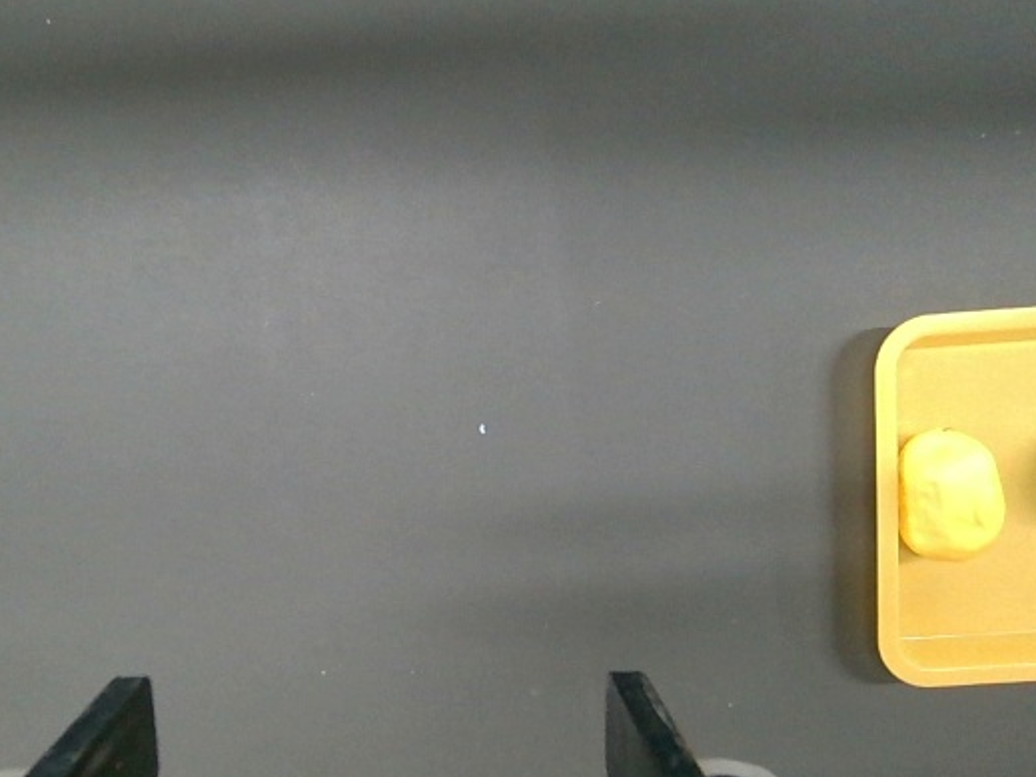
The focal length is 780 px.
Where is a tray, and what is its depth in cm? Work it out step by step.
Pixel: (981, 374)
Opposite edges: (969, 312), (969, 684)
Size in pixels = 684 - 312 = 372 px
Real size ≈ 26.4 cm
Depth = focal length · real size / size in pixels = 780 · 26.4 / 372 = 55.4 cm
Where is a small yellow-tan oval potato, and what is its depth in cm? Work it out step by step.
Pixel: (951, 484)
Opposite edges: (952, 430), (952, 558)
Size in pixels = 558 - 430 = 128 px
Real size ≈ 8.6 cm
Depth = focal length · real size / size in pixels = 780 · 8.6 / 128 = 52.4 cm
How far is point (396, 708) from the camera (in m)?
0.590
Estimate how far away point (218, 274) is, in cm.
55.7
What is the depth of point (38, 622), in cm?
59.0
